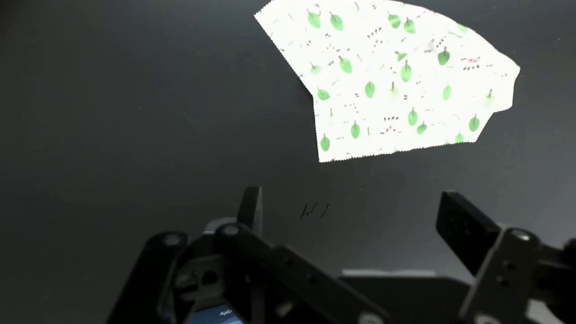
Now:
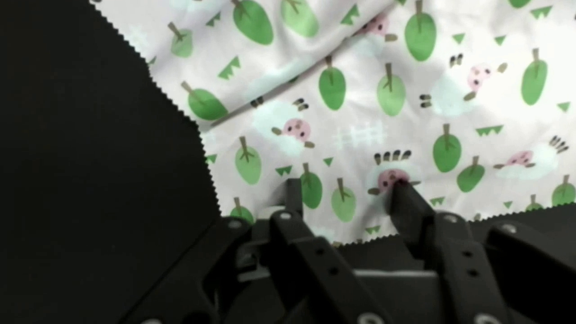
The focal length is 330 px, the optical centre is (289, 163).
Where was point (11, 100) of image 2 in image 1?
[237, 86]
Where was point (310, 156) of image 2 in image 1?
[357, 116]
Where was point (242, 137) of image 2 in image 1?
[330, 107]
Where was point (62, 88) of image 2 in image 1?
[259, 82]
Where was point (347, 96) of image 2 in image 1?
[375, 92]
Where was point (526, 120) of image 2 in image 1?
[444, 106]
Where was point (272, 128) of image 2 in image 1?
[343, 104]
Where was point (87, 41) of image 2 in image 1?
[274, 64]
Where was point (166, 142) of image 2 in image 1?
[298, 107]
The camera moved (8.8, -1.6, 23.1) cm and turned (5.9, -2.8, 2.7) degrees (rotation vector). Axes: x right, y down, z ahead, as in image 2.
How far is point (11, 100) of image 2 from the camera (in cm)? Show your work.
Same point in image 1: (237, 86)
Lens distortion: small
Without the rotation = (237, 86) rotated by (-5.9, 2.8, -2.7) degrees = (252, 124)
Shift in x = 252 − 11 = 241 px
Pixels from centre = 252 − 289 = -37 px
Depth = (focal length × move right − pixels from centre × move ahead) ÷ shift = (330 × 8.8 − (-37) × 23.1) ÷ 241 = (2904 − (-854.7)) ÷ 241 = 3758.7 ÷ 241 = 15.6 cm
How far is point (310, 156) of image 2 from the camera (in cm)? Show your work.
Same point in image 1: (357, 116)
Lens distortion: small
Without the rotation = (357, 116) rotated by (-5.9, 2.8, -2.7) degrees = (372, 146)
Shift in x = 372 − 310 = 62 px
Pixels from centre = 372 − 289 = 83 px
Depth = (focal length × move right − pixels from centre × move ahead) ÷ shift = (330 × 8.8 − 83 × 23.1) ÷ 62 = (2904 − 1917.3) ÷ 62 = 986.7 ÷ 62 = 15.9 cm
